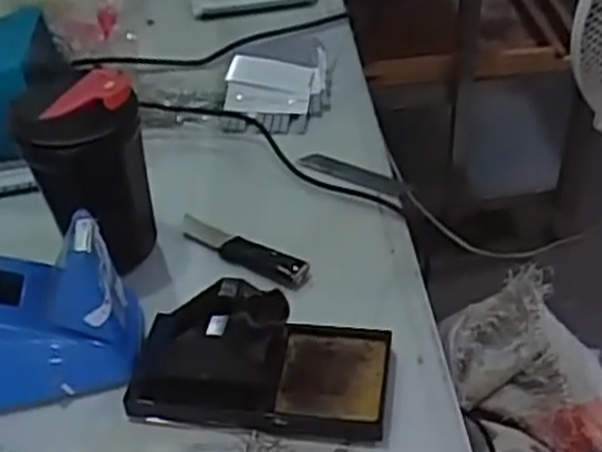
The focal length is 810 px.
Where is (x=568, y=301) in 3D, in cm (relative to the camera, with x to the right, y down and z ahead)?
(42.8, 12.1, 129.5)

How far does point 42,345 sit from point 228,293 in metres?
0.12

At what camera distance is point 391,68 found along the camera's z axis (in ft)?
4.43

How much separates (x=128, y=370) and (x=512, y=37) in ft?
5.49

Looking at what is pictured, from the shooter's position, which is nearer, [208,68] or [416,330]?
[416,330]

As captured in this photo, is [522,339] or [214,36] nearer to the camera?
[214,36]

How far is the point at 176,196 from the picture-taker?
0.65 meters

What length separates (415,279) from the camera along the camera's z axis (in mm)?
600

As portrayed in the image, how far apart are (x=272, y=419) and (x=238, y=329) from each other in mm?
60

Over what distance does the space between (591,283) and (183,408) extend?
89.0cm

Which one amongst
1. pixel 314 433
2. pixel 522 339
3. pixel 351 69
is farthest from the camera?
pixel 522 339

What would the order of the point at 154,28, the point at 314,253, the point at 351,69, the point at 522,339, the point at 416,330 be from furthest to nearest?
1. the point at 522,339
2. the point at 154,28
3. the point at 351,69
4. the point at 314,253
5. the point at 416,330

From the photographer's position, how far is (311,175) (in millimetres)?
674

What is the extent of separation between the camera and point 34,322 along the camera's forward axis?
499 millimetres

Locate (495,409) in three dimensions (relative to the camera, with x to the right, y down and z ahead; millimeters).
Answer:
(231, 218, 963)

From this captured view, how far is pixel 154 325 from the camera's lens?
548mm

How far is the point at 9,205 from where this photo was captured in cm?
66.0

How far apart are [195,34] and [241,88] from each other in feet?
0.47

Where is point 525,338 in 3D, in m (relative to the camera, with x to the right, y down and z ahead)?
(0.277, 0.139, 1.000)

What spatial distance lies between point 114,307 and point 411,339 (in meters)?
0.20

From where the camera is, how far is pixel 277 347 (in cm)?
50.0

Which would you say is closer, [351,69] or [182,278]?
[182,278]

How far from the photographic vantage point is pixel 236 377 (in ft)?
1.66
